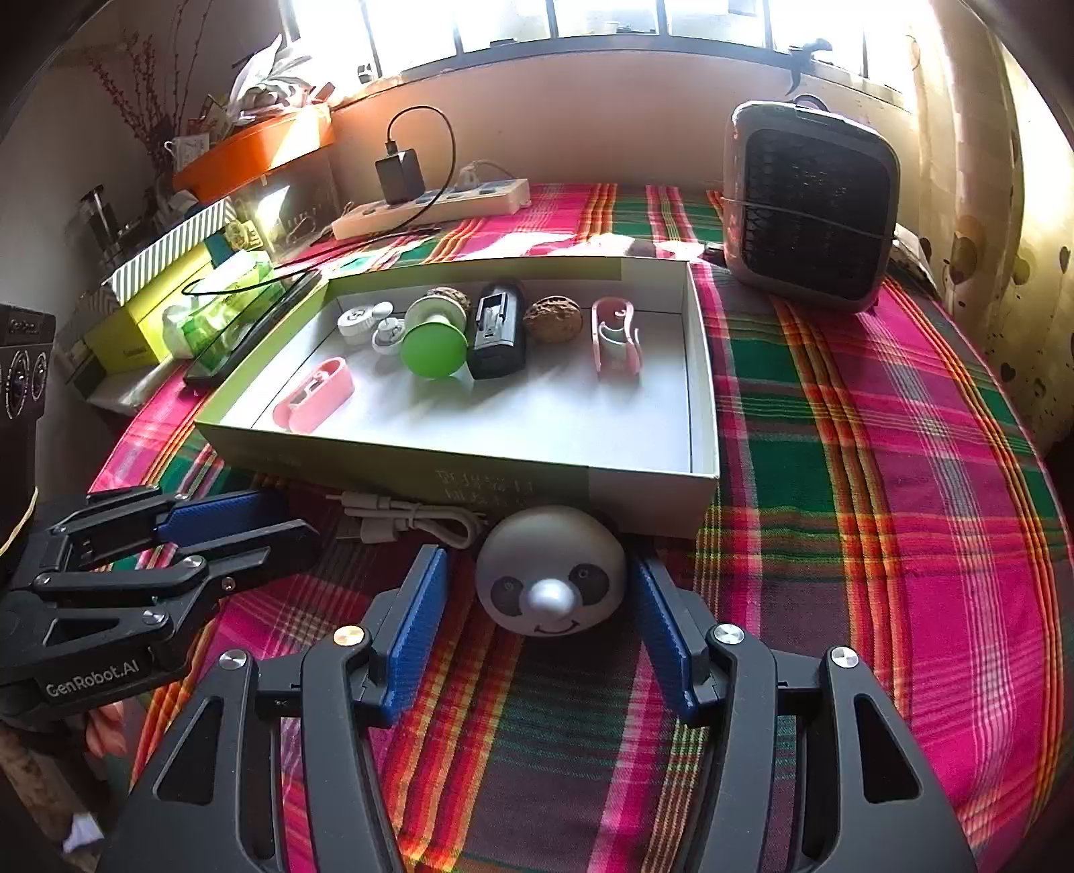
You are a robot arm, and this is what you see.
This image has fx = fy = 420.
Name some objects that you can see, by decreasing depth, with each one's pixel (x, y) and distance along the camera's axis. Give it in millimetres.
1. white cable: [468, 178], 401 mm
2. black plastic device: [399, 172], 390 mm
3. white power strip: [502, 197], 374 mm
4. black plastic device: [219, 360], 282 mm
5. pink plastic clip: [613, 334], 196 mm
6. pink plastic clip: [331, 383], 196 mm
7. green round object: [431, 350], 194 mm
8. black plastic device: [497, 348], 188 mm
9. portable heater: [811, 196], 165 mm
10. shallow cardboard box: [642, 453], 160 mm
11. white cable: [382, 518], 147 mm
12. gray panda face device: [546, 571], 111 mm

